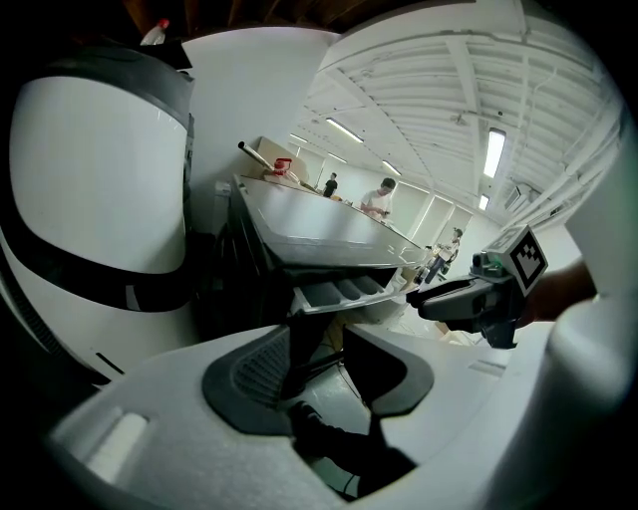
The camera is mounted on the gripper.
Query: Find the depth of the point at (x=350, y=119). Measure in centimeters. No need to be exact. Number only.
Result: 287
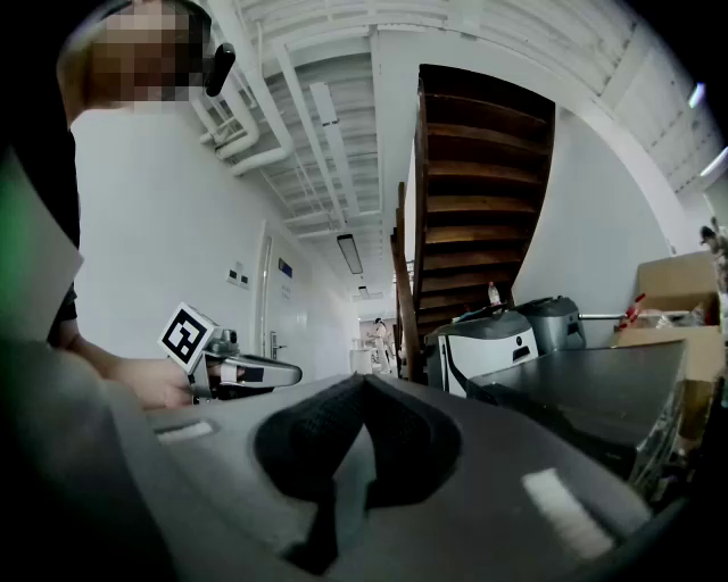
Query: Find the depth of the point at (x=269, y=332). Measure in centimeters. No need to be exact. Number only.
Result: 128
